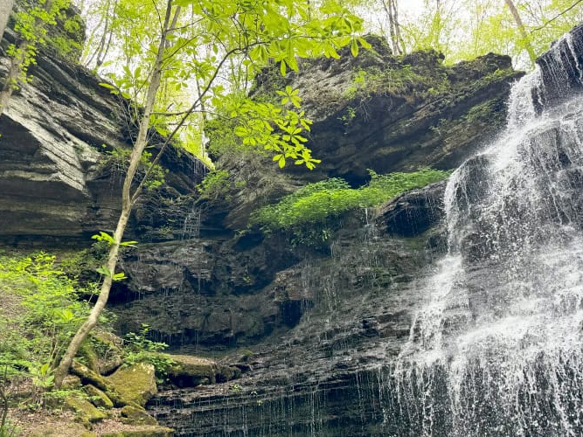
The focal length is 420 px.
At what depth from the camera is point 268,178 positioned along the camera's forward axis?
51.5 feet

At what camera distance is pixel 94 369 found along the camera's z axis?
7.82 metres

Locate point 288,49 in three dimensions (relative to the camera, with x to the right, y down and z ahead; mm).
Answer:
(-26, -1655, 4062)

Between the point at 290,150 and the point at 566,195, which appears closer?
the point at 290,150

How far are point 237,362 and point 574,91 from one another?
13893mm

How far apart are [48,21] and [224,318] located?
32.2 feet

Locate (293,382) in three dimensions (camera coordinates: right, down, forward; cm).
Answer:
(4, 365, 925)

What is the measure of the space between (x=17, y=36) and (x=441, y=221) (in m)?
13.5

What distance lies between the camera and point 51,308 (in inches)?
259

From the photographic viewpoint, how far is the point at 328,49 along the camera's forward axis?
4.07 meters

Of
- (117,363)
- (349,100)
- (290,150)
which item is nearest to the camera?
(290,150)

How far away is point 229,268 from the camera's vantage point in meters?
15.0

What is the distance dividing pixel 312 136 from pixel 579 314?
34.8 ft

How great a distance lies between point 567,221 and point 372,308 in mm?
5153

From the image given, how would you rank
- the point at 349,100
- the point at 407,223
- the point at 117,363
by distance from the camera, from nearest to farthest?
the point at 117,363 → the point at 407,223 → the point at 349,100

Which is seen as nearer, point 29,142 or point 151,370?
point 151,370

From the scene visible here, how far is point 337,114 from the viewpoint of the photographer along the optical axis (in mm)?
15662

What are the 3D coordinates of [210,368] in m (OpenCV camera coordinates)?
(-1.96, 3.61, 9.97)

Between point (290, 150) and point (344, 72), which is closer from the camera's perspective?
point (290, 150)

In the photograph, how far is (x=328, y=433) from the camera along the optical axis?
8.35m

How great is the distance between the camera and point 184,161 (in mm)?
17261

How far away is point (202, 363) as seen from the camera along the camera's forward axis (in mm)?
10147

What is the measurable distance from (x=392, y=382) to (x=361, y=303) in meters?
3.17
